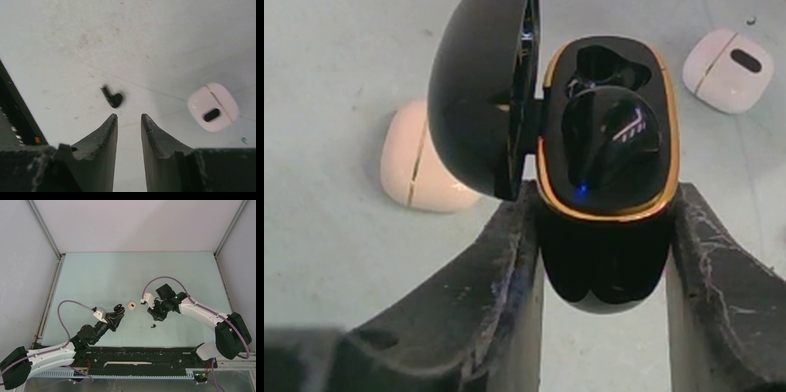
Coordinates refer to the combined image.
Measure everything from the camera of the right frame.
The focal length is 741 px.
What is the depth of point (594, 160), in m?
0.11
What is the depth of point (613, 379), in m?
0.28
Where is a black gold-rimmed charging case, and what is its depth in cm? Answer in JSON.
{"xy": [604, 255], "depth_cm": 11.3}
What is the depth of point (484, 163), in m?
0.10
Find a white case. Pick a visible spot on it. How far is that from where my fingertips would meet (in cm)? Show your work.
Where the fingertips would meet: at (614, 197), depth ≈ 14.9 cm
White case: at (730, 71), depth ≈ 39.6 cm
Forward = object depth − fingertip depth = 39.6 − 14.9 = 24.7 cm
Right of the fingertips ≈ 5.8 cm
Down from the fingertips ≈ -3.8 cm
Distance = √(forward² + right² + down²) = √(24.7² + 5.8² + (-3.8)²) = 25.7 cm
